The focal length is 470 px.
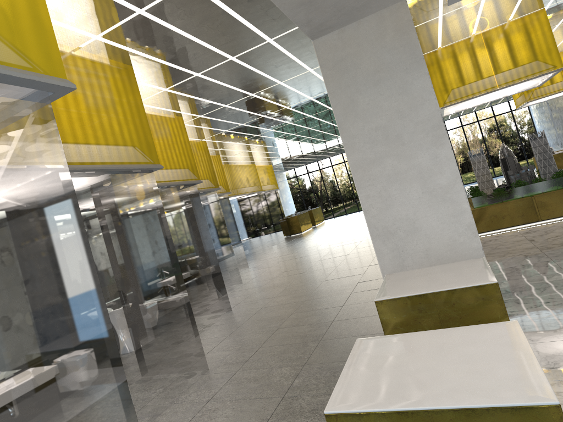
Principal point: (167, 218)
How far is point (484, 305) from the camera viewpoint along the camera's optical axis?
17.0 ft

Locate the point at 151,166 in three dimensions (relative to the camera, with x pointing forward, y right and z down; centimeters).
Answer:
(854, -29, -95)

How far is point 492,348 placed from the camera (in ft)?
11.3

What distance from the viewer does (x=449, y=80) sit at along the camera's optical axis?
564 inches

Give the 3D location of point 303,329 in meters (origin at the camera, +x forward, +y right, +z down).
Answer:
(9.61, 2.77, 2.29)

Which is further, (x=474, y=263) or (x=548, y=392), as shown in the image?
(x=474, y=263)

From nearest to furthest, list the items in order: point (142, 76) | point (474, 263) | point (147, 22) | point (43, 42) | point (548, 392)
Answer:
point (548, 392), point (43, 42), point (474, 263), point (147, 22), point (142, 76)

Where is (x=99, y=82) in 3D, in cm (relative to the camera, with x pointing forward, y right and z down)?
(789, -113, -228)

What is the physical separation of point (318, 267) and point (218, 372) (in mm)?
10251

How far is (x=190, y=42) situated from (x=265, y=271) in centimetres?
1369

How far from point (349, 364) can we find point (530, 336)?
4.14 metres

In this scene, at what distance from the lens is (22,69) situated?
3.20m

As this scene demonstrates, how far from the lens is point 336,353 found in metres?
7.68

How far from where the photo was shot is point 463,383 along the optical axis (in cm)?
303

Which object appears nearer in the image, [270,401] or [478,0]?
[270,401]

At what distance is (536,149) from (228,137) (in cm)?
1062

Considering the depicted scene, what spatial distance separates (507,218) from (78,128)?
13758mm

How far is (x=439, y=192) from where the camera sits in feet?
26.1

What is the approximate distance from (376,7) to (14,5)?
22.5 feet

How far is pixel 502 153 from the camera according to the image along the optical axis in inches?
690

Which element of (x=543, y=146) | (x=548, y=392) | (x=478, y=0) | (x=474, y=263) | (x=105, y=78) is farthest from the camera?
(x=543, y=146)

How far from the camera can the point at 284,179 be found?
47.7 meters

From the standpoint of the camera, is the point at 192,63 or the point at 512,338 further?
the point at 192,63
